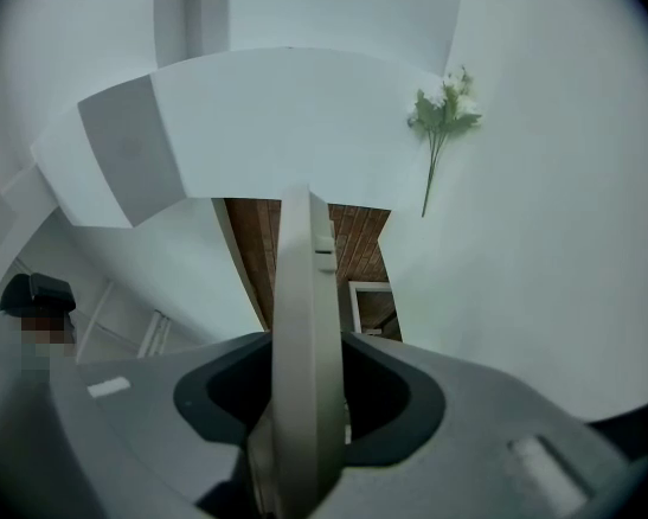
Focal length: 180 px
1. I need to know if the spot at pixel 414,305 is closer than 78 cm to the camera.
Yes
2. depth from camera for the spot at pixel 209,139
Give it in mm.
299 mm
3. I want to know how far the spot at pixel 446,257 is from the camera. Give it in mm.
322 mm
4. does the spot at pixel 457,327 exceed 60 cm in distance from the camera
No
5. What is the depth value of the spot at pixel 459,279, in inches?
11.2 in
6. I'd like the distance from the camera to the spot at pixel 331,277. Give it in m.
0.095 m
